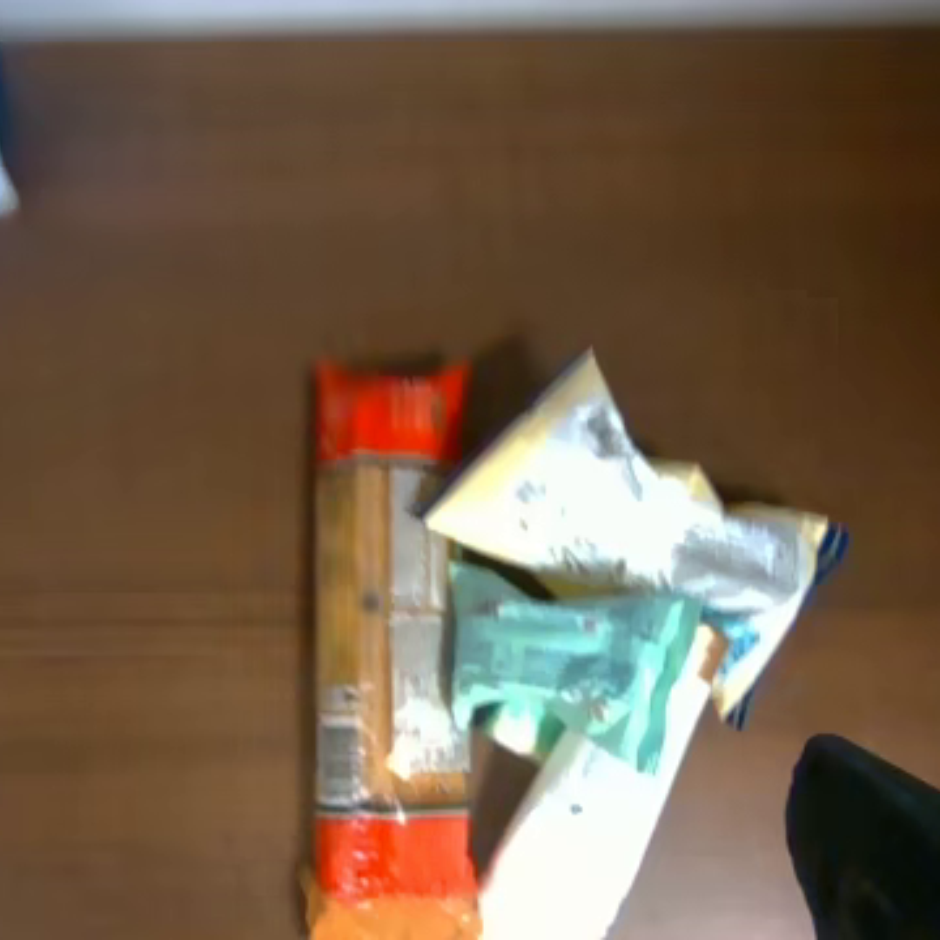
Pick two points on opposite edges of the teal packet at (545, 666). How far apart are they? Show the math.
Physical size ~ 10.4 cm
Endpoints: (456, 654), (673, 685)
Size in the image = sqrt((673 - 456)**2 + (685 - 654)**2) = 219 px
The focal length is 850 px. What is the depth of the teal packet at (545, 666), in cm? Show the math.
Distance = focal length * physical size / size in the image = 850 * 10.4 / 219 = 40.4 cm
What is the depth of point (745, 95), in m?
0.59
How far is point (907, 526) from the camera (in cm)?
51.3
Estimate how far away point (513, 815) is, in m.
0.46
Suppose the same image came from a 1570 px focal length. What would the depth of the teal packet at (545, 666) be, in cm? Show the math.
Distance = focal length * physical size / size in the image = 1570 * 10.4 / 219 = 74.6 cm
